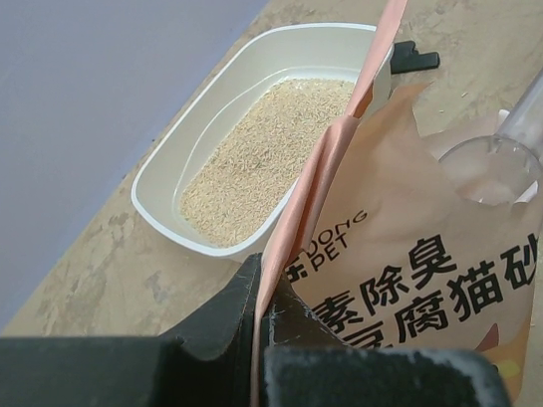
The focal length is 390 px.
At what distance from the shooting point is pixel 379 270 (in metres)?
0.177

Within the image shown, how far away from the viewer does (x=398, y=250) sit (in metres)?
0.177

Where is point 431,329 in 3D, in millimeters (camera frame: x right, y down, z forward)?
(79, 63, 189)

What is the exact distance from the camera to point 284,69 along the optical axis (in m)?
0.638

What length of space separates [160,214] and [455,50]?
0.456 m

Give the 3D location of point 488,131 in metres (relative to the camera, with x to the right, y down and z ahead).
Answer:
(0.124, -0.041, 0.216)

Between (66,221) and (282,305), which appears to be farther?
(66,221)

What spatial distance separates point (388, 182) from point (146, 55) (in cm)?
69.7

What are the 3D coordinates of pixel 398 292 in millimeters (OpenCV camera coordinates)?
(60, 42, 180)

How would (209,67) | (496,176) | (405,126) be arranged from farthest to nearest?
(209,67)
(496,176)
(405,126)

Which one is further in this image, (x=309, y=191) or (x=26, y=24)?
(x=26, y=24)

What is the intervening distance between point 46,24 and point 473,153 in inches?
26.67

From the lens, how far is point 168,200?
580 millimetres

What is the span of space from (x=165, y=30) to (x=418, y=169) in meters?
0.721

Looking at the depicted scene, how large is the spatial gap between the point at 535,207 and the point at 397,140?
0.274ft

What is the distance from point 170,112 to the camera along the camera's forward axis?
2.647 ft

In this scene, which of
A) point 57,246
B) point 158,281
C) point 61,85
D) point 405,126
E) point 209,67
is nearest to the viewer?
point 405,126

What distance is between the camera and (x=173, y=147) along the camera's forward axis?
0.584 m

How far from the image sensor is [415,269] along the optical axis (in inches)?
7.07

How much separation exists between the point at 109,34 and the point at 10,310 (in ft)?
1.668

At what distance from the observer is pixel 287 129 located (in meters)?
0.563

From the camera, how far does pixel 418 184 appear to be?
6.85 inches

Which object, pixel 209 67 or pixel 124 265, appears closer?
pixel 124 265
